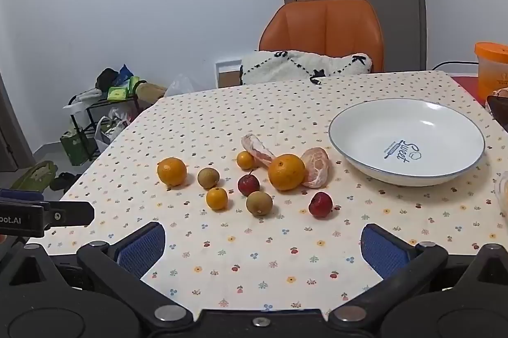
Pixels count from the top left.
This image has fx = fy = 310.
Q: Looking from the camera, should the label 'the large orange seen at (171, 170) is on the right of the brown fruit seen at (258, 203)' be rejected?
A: Yes.
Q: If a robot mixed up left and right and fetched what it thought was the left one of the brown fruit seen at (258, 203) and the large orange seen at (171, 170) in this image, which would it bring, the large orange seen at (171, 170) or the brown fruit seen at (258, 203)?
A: The brown fruit.
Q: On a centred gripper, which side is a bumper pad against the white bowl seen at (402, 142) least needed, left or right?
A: Left.
